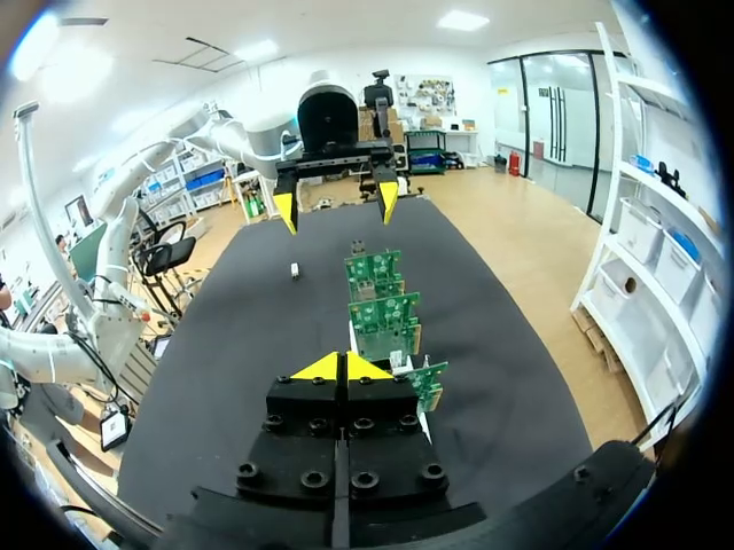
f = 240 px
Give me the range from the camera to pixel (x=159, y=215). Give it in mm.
3735 mm
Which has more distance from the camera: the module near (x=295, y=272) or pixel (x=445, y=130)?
pixel (x=445, y=130)
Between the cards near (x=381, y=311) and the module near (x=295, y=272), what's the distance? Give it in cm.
34.1 cm
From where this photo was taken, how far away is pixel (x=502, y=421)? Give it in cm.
20.6 cm
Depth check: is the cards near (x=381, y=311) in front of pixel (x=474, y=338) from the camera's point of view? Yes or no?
yes
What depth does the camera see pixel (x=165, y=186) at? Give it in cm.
361.7 cm
